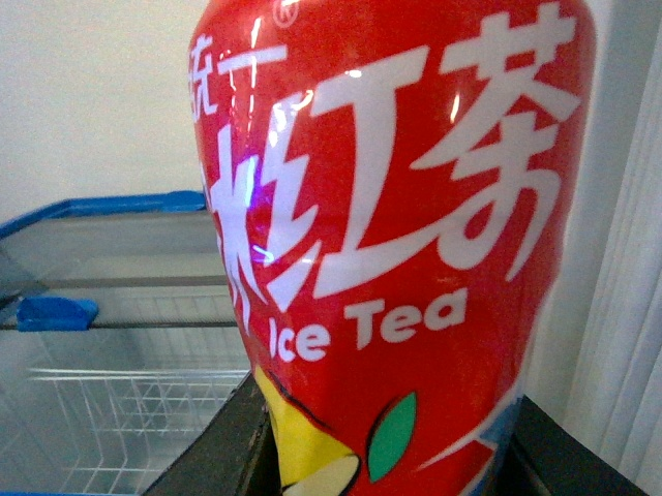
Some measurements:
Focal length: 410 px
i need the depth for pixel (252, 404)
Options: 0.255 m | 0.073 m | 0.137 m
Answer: 0.073 m
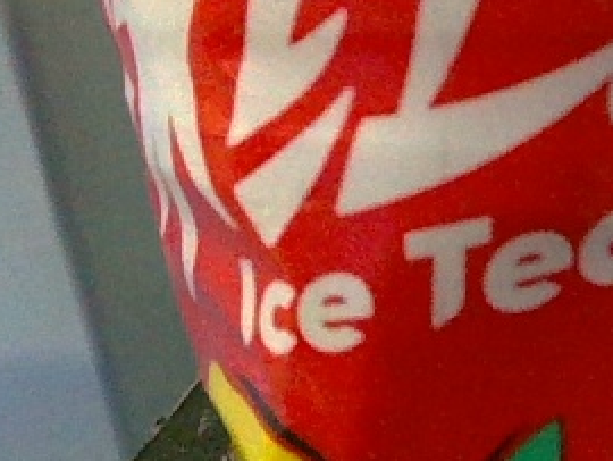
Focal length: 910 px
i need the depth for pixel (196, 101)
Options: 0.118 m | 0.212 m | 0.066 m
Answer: 0.066 m
